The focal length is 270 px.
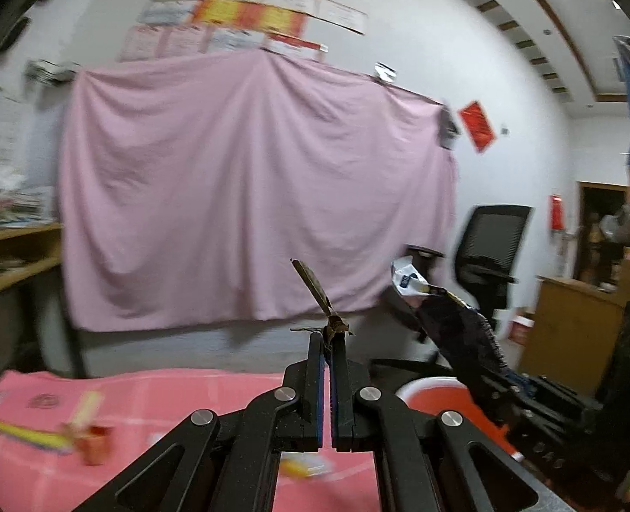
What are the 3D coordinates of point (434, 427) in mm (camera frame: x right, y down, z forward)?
(35, 50, 60)

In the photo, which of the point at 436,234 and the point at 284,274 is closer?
the point at 284,274

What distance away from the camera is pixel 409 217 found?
1.241 m

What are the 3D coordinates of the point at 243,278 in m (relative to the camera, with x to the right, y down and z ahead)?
(-0.271, 0.083, 0.977)

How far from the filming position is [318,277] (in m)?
1.114

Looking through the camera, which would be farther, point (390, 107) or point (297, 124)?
point (390, 107)

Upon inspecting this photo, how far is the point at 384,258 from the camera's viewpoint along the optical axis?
1.218m

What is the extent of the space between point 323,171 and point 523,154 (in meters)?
1.937

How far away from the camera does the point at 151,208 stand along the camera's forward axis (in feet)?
2.760

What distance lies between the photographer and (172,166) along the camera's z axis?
85.1cm

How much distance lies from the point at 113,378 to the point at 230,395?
201 mm

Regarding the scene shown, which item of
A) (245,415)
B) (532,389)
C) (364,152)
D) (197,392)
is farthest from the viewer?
(364,152)

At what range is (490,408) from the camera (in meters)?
0.110

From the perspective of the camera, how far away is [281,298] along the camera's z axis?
106.4 cm

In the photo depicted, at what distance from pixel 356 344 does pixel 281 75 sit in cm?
130.3

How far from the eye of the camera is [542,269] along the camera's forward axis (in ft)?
6.672

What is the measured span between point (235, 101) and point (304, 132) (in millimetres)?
315

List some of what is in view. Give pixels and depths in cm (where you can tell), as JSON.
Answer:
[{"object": "pink sheet", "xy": [252, 189], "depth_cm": 95.3}, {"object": "wrapper", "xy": [451, 323], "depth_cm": 17.6}, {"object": "dry brown leaf", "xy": [315, 286]}]
